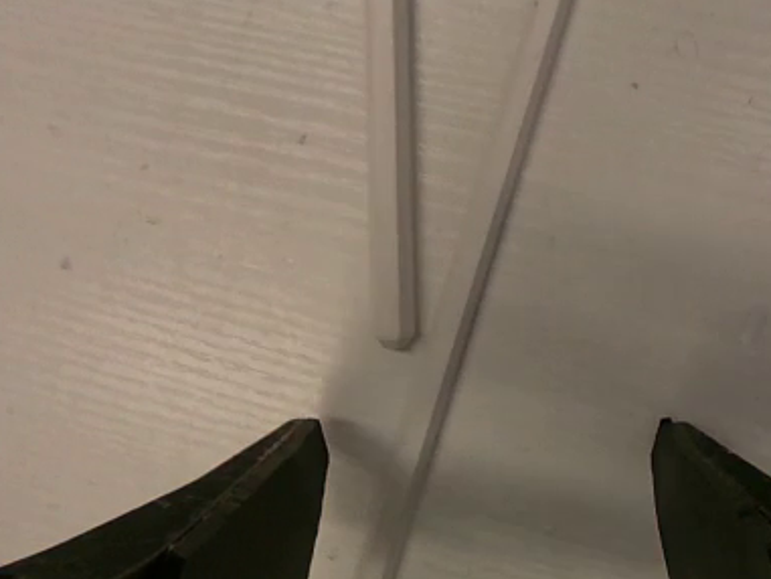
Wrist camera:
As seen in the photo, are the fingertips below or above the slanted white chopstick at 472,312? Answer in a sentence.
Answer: The fingertips appear below the slanted white chopstick at 472,312 in the photo.
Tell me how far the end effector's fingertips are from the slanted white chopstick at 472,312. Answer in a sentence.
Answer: The slanted white chopstick at 472,312 is located 24 mm from the end effector's fingertips.
